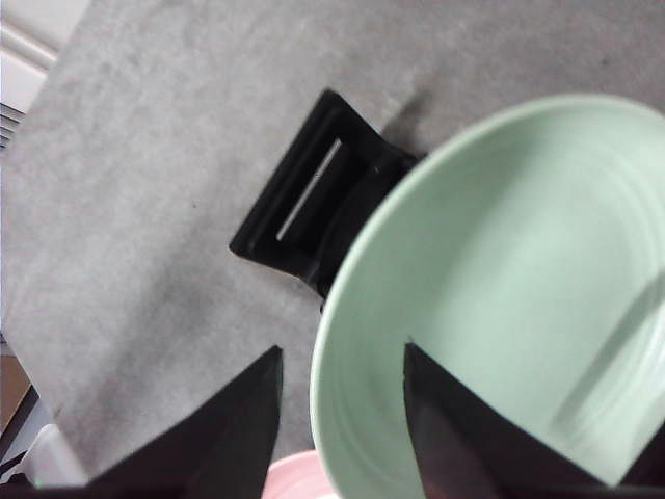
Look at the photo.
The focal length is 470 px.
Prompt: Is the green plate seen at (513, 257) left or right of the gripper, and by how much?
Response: 75 mm right or so.

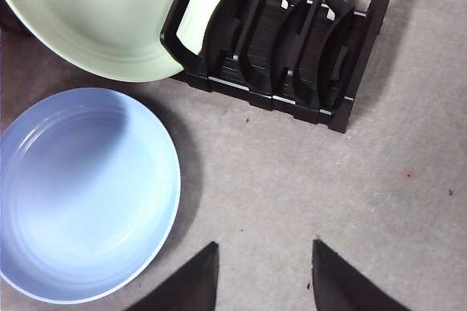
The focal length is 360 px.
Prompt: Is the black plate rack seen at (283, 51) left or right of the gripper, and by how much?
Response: 19 mm right or so.

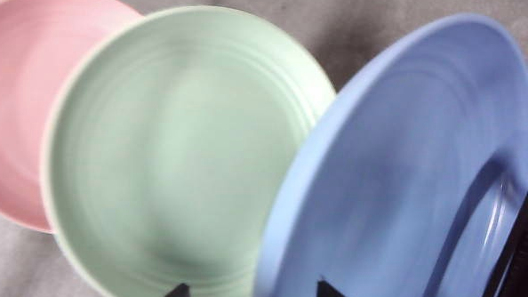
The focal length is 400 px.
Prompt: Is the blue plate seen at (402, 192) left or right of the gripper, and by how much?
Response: 72 mm right or so.

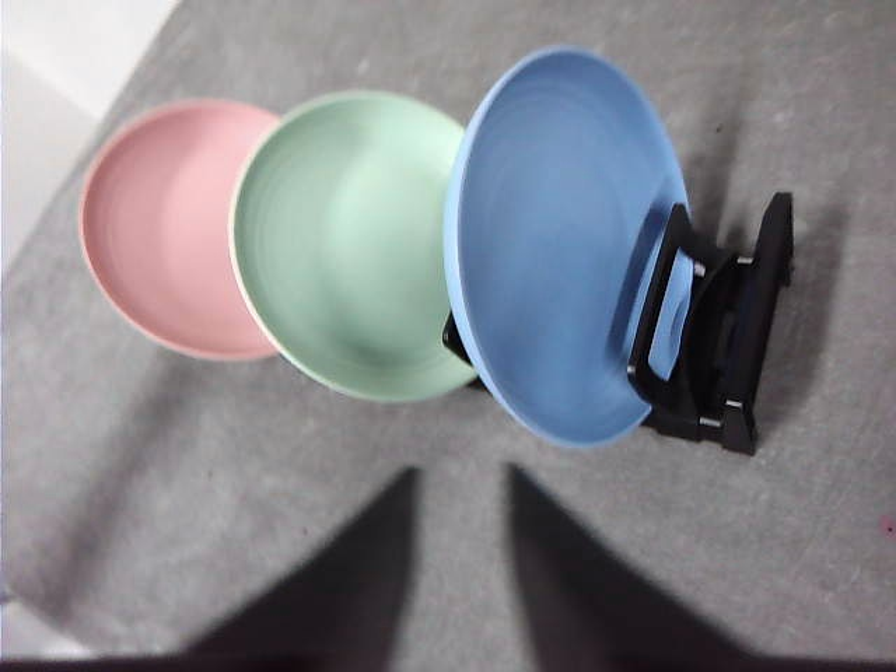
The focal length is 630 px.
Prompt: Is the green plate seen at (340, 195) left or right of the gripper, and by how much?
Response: 78 mm left or so.

